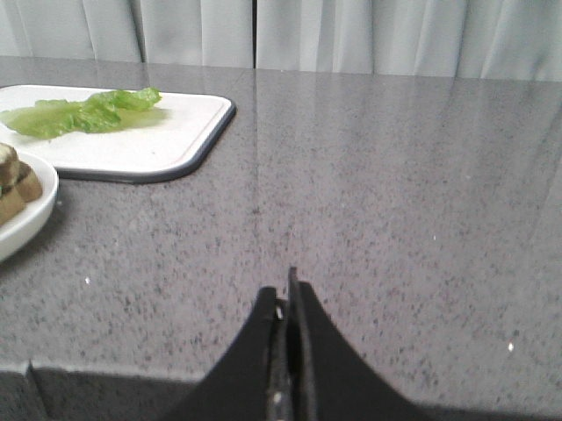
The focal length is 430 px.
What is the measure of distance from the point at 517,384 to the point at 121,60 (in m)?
0.765

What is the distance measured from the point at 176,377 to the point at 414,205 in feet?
0.715

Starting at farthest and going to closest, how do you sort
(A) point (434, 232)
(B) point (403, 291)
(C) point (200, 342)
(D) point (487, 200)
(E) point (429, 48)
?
(E) point (429, 48) → (D) point (487, 200) → (A) point (434, 232) → (B) point (403, 291) → (C) point (200, 342)

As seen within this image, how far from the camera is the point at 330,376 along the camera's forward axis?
7.2cm

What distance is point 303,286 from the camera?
0.113 meters

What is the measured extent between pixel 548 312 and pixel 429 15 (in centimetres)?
57.5

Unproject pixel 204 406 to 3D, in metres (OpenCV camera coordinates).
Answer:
(-0.011, 0.031, 0.065)

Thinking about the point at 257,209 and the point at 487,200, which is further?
the point at 487,200

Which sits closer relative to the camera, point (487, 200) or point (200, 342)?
point (200, 342)

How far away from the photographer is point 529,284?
0.254m

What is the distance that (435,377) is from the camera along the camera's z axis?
195mm

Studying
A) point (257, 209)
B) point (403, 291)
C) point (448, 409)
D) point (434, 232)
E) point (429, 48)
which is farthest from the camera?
point (429, 48)

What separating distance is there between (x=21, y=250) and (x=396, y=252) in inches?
9.22

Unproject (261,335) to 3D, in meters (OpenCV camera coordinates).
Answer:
(-0.003, 0.027, 0.086)

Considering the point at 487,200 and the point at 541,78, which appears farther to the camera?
the point at 541,78

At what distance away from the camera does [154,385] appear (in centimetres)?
19.2

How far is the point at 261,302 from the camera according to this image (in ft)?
0.333

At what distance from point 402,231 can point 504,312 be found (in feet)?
0.277

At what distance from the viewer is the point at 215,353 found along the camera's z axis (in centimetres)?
20.3

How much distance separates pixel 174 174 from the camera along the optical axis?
36.0 cm

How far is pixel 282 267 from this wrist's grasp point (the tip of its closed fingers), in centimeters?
14.5

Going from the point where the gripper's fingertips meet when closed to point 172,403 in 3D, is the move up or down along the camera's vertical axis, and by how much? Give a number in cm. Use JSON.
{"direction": "down", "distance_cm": 5.8}

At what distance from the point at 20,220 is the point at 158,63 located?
0.553 meters

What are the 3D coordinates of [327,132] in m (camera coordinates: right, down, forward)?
(0.054, -0.074, 0.475)

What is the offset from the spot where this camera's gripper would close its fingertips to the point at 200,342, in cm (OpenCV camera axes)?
(-4.0, 3.6, 9.2)

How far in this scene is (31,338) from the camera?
0.684 ft

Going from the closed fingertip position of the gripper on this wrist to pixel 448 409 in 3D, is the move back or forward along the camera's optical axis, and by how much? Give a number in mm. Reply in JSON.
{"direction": "forward", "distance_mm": 66}
